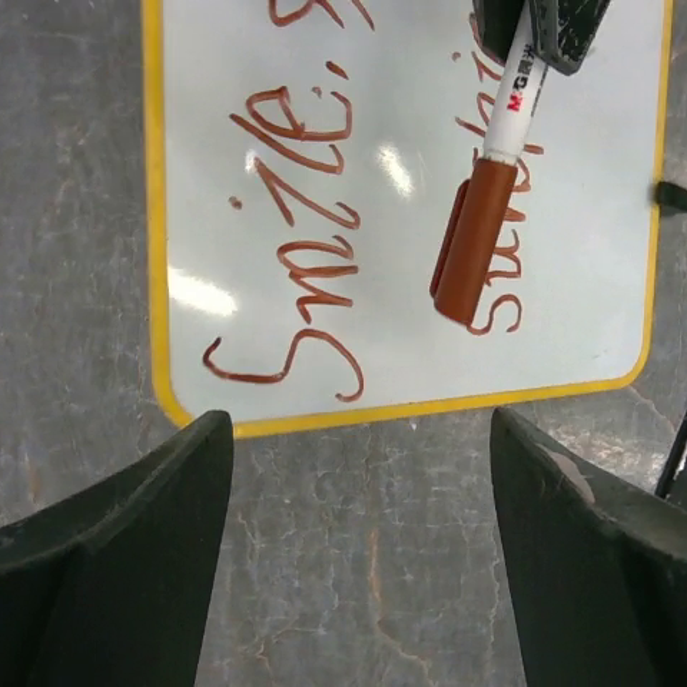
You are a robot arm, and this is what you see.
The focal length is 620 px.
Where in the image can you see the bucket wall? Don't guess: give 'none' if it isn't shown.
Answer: none
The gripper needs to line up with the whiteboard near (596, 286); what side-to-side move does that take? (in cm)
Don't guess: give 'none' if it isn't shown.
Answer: right by 12.6 cm
